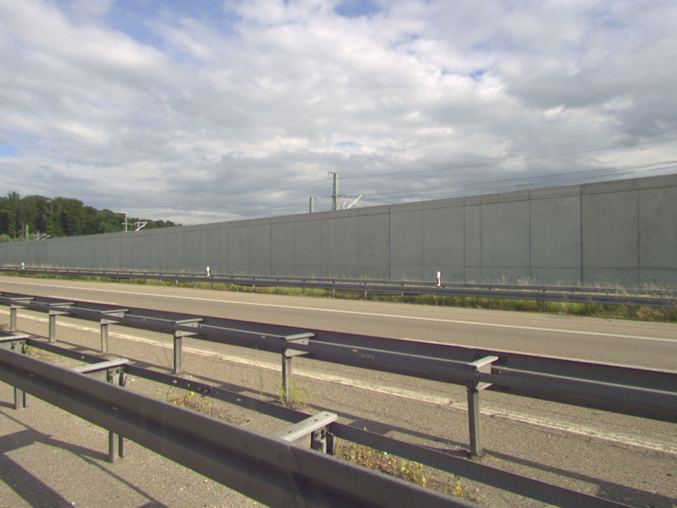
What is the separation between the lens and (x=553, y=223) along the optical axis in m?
23.1

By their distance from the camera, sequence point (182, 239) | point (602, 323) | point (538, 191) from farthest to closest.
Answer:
point (182, 239) > point (538, 191) > point (602, 323)

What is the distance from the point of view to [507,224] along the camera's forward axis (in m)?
24.5

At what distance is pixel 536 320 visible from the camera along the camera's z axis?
14393 mm

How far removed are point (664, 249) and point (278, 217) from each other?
22.5 m

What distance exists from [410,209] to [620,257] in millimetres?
10463

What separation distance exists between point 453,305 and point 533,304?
3.18 meters

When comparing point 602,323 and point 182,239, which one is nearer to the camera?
point 602,323

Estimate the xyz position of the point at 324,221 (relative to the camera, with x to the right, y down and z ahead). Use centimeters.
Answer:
(-89, -203, 3170)

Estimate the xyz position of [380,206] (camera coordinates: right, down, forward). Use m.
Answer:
(2.45, -2.69, 28.99)

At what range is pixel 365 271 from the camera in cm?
2968

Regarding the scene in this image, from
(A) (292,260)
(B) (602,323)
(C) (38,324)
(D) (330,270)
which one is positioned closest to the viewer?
(C) (38,324)

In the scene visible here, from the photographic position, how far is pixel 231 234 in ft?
122

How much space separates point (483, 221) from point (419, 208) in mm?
3704

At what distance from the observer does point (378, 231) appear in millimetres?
29124

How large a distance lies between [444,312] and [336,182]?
4237cm

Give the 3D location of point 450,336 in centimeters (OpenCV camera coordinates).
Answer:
(234, 170, 1050)

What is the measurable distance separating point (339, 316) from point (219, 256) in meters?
24.9

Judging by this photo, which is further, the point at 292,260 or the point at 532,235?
the point at 292,260

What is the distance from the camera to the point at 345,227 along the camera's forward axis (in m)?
30.7

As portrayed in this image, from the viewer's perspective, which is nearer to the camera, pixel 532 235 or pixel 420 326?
pixel 420 326

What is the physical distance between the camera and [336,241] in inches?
1225

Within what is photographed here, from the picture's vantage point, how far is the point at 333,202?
57988mm
